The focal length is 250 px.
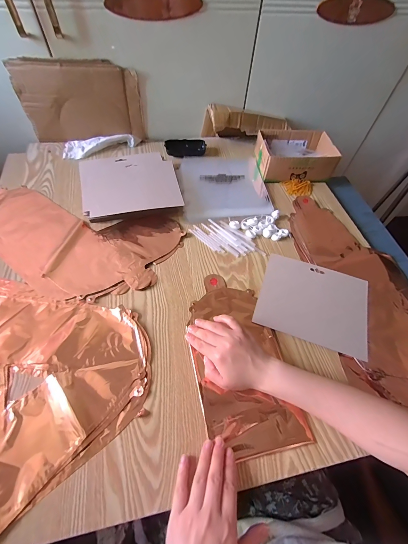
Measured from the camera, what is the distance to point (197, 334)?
40.6 centimetres

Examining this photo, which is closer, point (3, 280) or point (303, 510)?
point (303, 510)

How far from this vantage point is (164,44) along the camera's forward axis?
697mm

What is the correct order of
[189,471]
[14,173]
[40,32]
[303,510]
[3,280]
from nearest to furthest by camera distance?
[189,471] → [303,510] → [3,280] → [40,32] → [14,173]

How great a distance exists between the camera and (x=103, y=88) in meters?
0.609

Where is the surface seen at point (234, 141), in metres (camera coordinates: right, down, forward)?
(0.092, -0.396, 0.763)

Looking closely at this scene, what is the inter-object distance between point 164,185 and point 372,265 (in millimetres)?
484

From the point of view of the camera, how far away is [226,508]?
0.283 m

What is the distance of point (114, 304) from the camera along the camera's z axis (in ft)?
1.455

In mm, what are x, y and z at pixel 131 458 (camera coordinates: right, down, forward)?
(-95, 244, 327)

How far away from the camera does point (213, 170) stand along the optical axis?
0.667m

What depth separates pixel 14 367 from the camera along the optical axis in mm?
379

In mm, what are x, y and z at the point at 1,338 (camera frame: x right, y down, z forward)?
(-324, 107, 401)

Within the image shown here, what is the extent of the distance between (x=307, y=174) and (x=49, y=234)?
0.633 metres

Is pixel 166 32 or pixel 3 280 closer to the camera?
pixel 3 280

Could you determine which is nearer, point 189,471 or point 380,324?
point 189,471

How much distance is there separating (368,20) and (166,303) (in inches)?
33.44

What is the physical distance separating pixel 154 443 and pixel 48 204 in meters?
0.538

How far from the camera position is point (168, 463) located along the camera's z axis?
32.7cm

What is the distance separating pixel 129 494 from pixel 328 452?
0.874ft

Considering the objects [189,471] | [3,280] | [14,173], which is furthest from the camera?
[14,173]

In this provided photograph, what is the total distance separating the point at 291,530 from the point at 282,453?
0.496 ft

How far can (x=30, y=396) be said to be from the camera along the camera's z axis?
0.359 metres
